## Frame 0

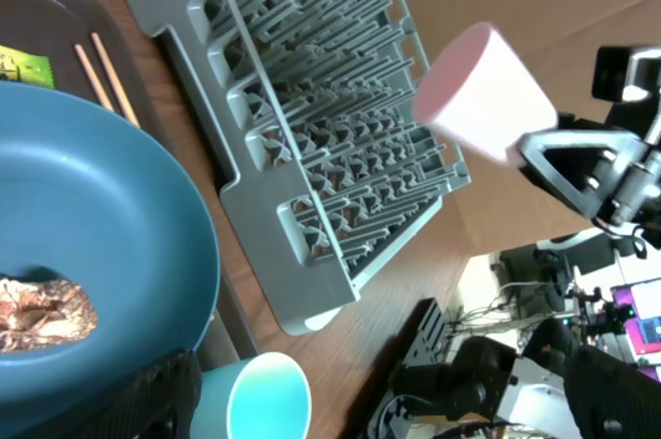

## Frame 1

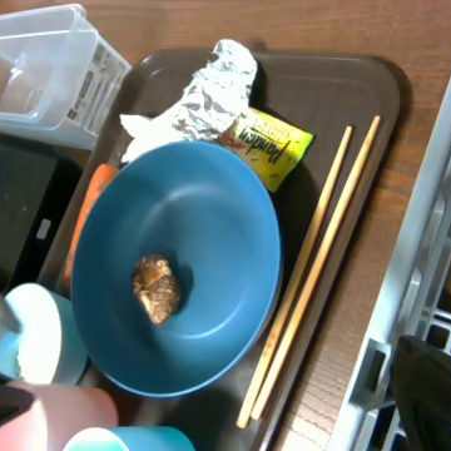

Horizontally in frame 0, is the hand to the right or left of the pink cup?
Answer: left
